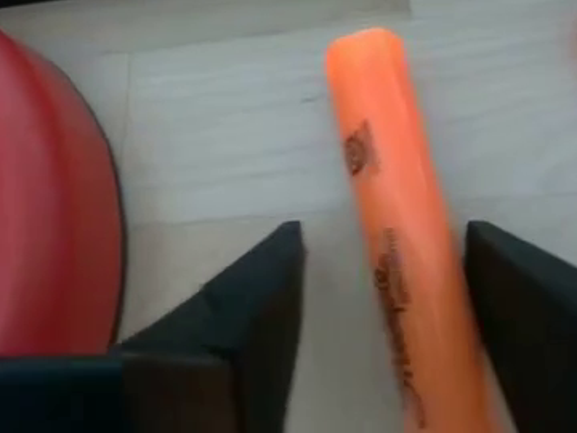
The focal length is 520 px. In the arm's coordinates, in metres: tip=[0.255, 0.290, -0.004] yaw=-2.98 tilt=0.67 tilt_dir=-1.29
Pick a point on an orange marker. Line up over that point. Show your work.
Orange marker: pixel (395, 242)
Going straight down, the gripper lands at: (379, 240)
Offset right in the image ≈ 0.004 m
Offset up in the image ≈ -0.003 m
Image right, in the arm's axes = (cos(yaw), sin(yaw)) = (cos(-2.98), sin(-2.98)) = (-0.987, -0.161)
Image up, in the arm's axes = (-sin(yaw), cos(yaw)) = (0.161, -0.987)
Move = offset right × image right + offset up × image up = 0.004 × (-0.987, -0.161) + (-0.003) × (0.161, -0.987) = (-0.004, 0.002) m
New position = tip + move = (0.255, 0.290) + (-0.004, 0.002) = (0.251, 0.292) m
Distance to move = √((-0.004)² + 0.002²) = 0.004 m
Lined up to begin with (within 0.02 m)? 0.004 < 0.02, so yes
